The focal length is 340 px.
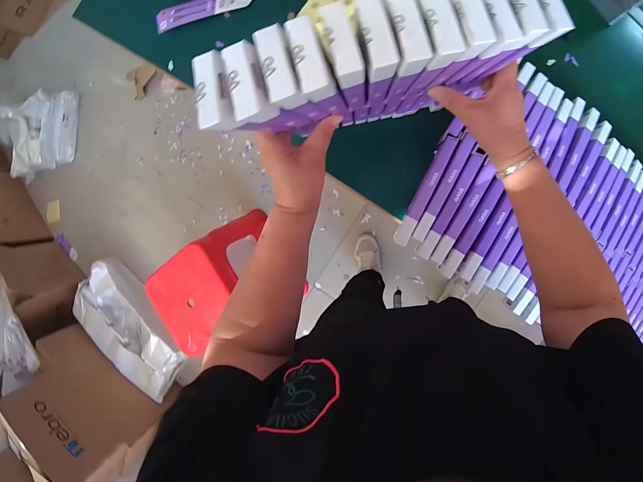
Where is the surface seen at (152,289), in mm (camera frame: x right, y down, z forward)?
(-539, 152, 960)

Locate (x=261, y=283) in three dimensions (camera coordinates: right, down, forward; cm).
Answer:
(-6.8, 4.7, 37.3)

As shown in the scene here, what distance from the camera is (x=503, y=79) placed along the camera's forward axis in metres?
0.279

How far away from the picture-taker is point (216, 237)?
3.208 feet

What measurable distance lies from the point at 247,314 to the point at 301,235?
10.9cm

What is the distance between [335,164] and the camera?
582 mm

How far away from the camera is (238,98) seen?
0.194 meters

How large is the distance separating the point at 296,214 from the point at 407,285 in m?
0.966

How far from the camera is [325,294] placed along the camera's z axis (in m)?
1.331

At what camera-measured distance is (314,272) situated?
1.328m

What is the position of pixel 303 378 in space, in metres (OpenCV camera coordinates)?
(-0.017, 0.108, 0.249)

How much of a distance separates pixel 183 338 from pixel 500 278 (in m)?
0.952

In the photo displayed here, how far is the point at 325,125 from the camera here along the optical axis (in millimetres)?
347

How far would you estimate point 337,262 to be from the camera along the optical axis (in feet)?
4.302

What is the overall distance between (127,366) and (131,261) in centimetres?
53.6

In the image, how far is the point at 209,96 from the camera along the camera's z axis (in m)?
0.199
